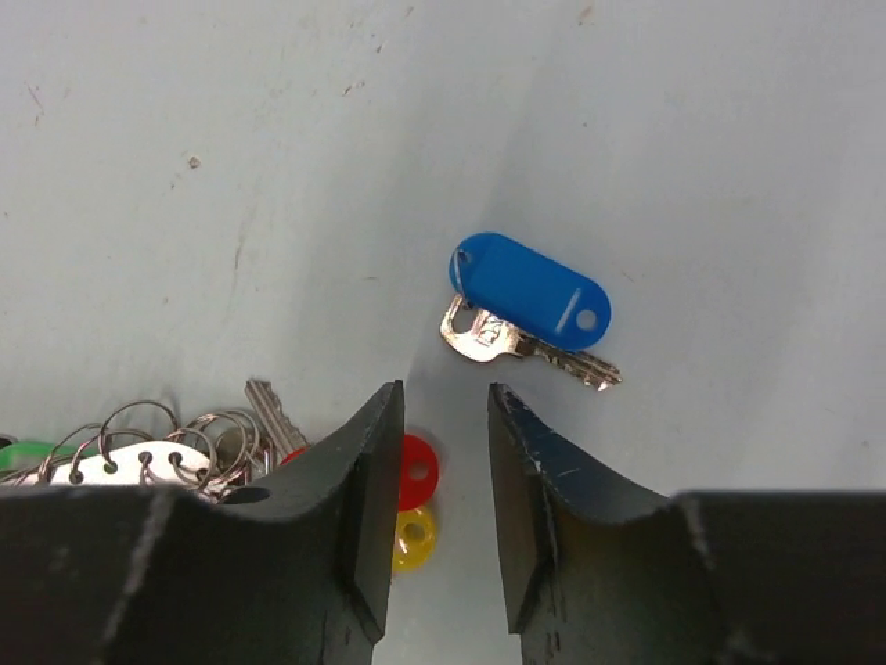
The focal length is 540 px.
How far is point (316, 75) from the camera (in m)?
0.17
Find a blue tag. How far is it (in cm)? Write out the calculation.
Position in the image: (503, 276)
Edge pixels: (455, 254), (606, 329)
Apparent size = sqrt((606 - 455)^2 + (329 - 254)^2) = 169 px
Actual size ≈ 4.9 cm
Depth = focal length * actual size / apparent size = 540 * 4.9 / 169 = 15.7 cm
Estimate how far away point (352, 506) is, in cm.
7.5
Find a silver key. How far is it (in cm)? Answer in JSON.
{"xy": [490, 338], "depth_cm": 15.9}
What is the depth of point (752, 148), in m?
0.15
